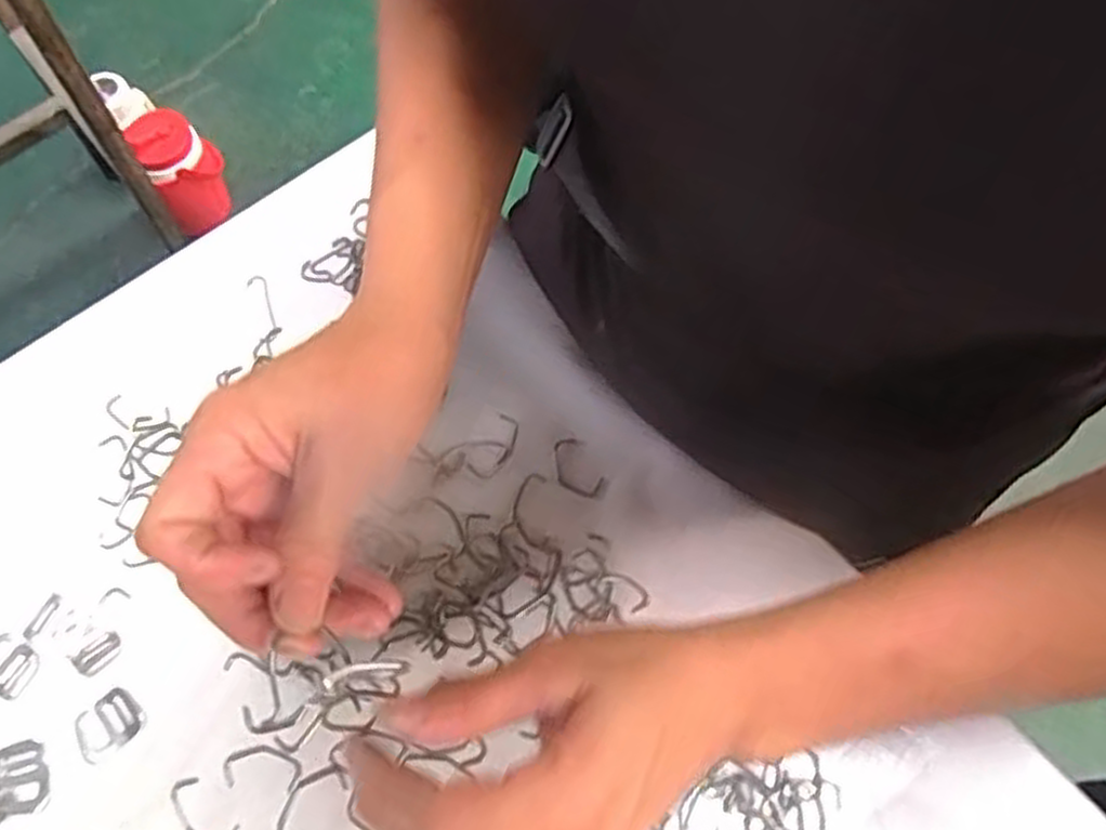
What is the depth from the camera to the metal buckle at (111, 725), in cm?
41.0
